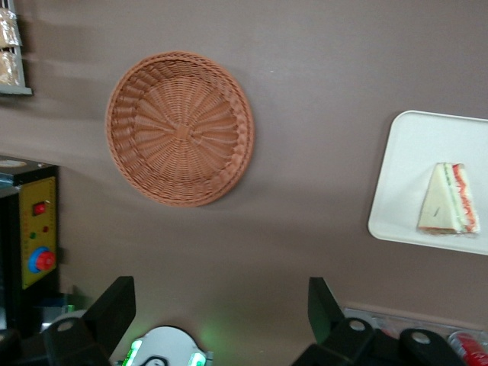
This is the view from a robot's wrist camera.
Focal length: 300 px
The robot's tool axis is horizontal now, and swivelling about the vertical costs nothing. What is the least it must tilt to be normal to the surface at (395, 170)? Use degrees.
90°
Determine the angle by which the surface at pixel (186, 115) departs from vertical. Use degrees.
87°
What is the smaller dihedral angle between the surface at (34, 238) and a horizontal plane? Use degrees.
89°
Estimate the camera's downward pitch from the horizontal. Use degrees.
76°
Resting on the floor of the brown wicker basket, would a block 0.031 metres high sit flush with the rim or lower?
Yes
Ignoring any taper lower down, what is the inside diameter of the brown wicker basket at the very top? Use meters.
0.277 metres
